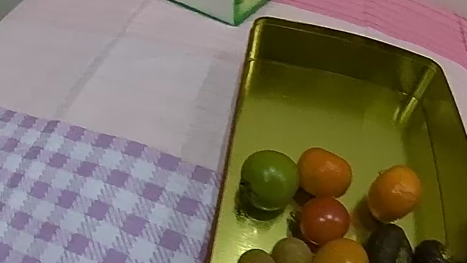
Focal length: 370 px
In the image, does the green round fruit at pixel (269, 176) appear up or down from the gold tin at pixel (368, 100)?
down
The dark fruit at pixel (388, 245) stays where it is. Does the green round fruit at pixel (269, 176) need to be moved left or right to reach it?
right
The gold tin at pixel (368, 100) is where the dark fruit at pixel (388, 245) needs to go. Does it have to move closer to the camera or farther from the camera?
farther
Ignoring left and right, is the green round fruit at pixel (269, 176) up or down from the dark fruit at pixel (388, 245) in the picture?
up
In the photo, does the green round fruit at pixel (269, 176) lie right or left of the gold tin at pixel (368, 100)?
left
Does the green round fruit at pixel (269, 176) come in wider than 7 cm? (yes/no)
no
